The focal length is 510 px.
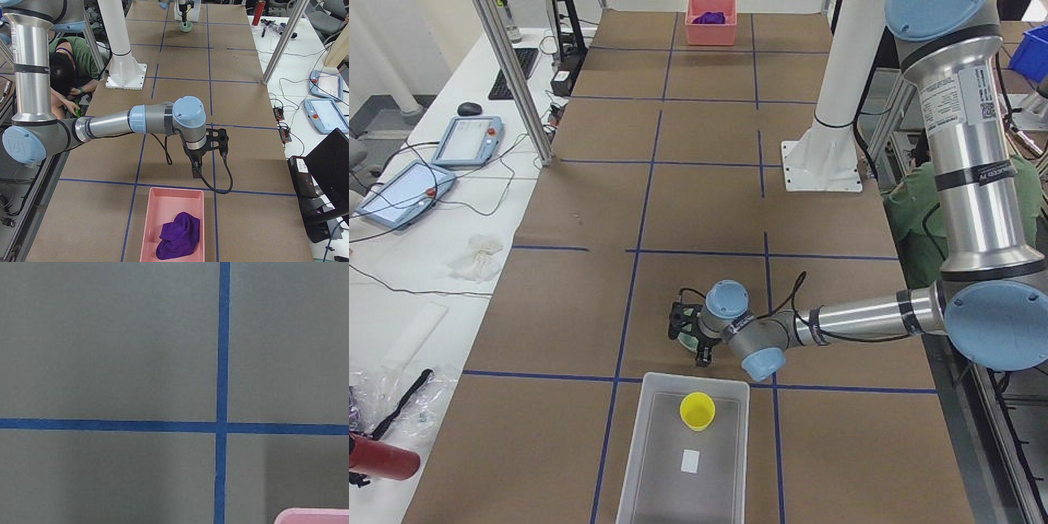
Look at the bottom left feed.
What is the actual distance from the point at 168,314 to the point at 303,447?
18.1cm

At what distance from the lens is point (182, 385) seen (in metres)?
0.492

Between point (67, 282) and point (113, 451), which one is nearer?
point (113, 451)

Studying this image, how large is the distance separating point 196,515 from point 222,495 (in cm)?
3.0

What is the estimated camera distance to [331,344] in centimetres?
48.5

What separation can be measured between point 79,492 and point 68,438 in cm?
5.1

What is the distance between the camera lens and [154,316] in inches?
19.95

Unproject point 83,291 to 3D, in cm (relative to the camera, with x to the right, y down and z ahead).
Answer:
(-8.9, -10.1, 51.8)

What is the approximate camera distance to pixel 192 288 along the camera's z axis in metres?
0.508

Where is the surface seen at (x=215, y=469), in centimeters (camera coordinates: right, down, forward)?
(3.8, 7.1, 47.5)

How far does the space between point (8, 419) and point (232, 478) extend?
221mm

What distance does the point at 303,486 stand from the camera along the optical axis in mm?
464

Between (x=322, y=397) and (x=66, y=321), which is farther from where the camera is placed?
(x=66, y=321)

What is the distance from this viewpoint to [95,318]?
512 mm

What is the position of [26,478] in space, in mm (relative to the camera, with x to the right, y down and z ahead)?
(-139, 80, 490)

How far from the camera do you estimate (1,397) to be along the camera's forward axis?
50.6 cm

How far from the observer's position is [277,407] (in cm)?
47.9

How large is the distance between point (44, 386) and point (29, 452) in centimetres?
6.4

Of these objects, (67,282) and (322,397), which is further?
(67,282)

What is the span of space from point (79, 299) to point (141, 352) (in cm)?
8.3

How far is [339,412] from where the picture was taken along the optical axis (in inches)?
18.60
